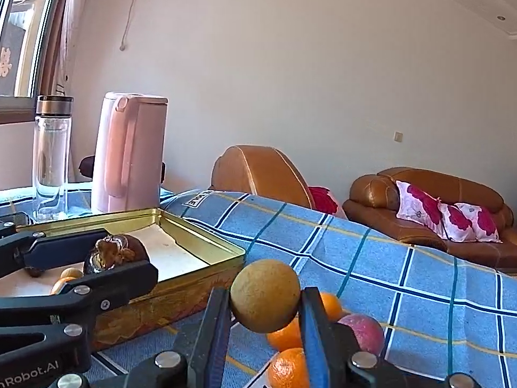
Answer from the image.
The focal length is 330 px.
- Which vertical line of a 3x3 composition grid lies farther from the pink kettle: left or right?
- right
- Which of the yellow-green round fruit seen at column 265, row 291 or the pink kettle has the larger y coordinate if y increases upward in the image?
- the pink kettle
- Which way does the orange seen at column 285, row 373 slide in the picture if it's pulled toward the pink kettle, right or left?
- left
- Does reaching the yellow-green round fruit seen at column 265, row 291 with the camera take a longer move than reaching the pink kettle?
- no
- Which of the pink kettle or the orange seen at column 285, row 373 could the wrist camera touch with a shorter straight move?
- the orange
